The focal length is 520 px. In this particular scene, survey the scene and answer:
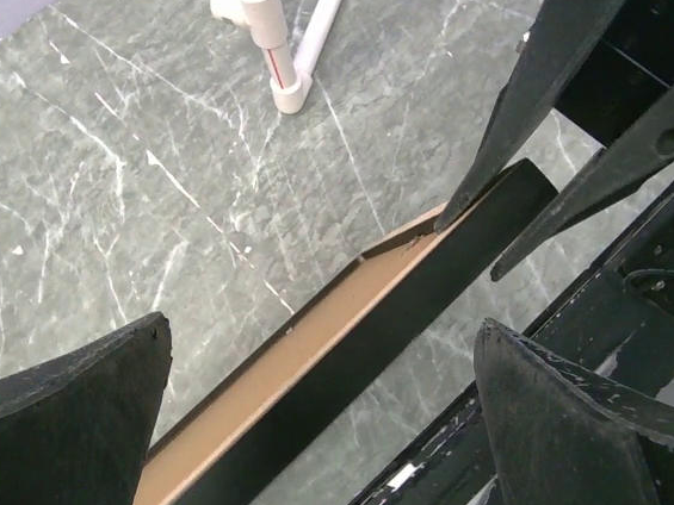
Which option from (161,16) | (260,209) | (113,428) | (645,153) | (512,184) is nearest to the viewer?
(113,428)

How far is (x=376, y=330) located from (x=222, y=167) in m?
0.437

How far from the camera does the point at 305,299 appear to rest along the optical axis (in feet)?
1.727

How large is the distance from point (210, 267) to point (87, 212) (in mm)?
161

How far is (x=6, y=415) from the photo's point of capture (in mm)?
76

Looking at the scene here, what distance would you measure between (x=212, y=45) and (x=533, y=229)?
55.7 centimetres

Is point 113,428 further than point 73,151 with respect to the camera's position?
No

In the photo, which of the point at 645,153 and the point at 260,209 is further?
the point at 260,209

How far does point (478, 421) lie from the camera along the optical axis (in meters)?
0.476

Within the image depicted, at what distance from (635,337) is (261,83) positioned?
487mm

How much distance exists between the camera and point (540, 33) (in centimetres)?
16.8

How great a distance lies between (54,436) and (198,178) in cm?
51.8

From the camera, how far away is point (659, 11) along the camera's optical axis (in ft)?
0.531

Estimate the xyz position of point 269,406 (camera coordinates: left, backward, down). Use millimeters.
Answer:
(24, -180, 54)

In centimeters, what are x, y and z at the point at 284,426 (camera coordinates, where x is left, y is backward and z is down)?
(1.9, -18.1, 6.2)

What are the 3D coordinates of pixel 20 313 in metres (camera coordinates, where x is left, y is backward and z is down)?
(0.336, -0.546, 0.065)

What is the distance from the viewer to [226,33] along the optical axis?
2.110 feet

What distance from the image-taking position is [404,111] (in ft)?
1.931

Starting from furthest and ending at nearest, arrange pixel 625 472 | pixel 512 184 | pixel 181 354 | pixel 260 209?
pixel 260 209
pixel 181 354
pixel 512 184
pixel 625 472

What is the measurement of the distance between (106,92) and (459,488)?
1.938ft

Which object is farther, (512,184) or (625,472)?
(512,184)

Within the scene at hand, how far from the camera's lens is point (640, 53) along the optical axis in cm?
17.7

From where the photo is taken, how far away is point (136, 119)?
0.613m
